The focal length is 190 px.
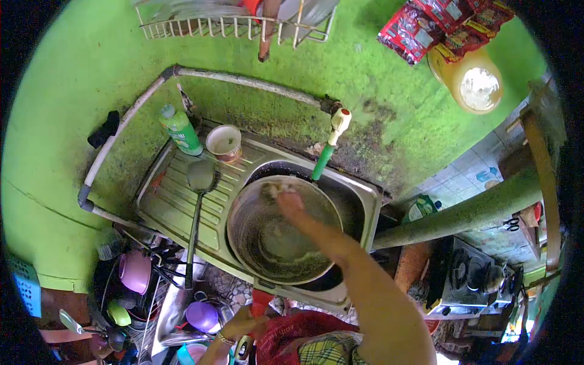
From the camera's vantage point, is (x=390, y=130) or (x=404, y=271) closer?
(x=390, y=130)

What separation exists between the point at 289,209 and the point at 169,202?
1.212 ft

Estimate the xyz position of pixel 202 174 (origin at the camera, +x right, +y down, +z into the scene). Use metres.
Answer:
(-0.262, -0.041, 0.532)

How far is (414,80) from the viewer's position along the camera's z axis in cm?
22.8

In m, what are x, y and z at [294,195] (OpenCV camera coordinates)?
(0.022, 0.021, 0.549)

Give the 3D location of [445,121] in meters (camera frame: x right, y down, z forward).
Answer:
(0.317, -0.133, 0.254)

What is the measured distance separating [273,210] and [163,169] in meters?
0.401

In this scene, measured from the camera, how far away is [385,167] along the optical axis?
0.472 metres

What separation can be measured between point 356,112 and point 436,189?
497 millimetres

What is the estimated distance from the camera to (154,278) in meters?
0.399

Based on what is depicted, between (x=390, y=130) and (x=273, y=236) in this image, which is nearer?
(x=390, y=130)

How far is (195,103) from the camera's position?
541 mm

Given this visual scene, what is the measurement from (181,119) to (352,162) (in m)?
0.485

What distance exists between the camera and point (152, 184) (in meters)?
0.499

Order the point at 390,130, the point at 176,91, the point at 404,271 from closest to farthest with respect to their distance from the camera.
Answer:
1. the point at 390,130
2. the point at 176,91
3. the point at 404,271

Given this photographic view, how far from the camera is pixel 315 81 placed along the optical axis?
32.7 centimetres

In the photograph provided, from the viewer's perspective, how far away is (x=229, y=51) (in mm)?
325

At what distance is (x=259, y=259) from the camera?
1.689ft

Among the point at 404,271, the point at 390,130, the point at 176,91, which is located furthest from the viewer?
the point at 404,271

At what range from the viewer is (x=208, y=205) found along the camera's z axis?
50.5cm

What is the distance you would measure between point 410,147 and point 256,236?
1.632 ft

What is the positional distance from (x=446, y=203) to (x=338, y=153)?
51.9 cm
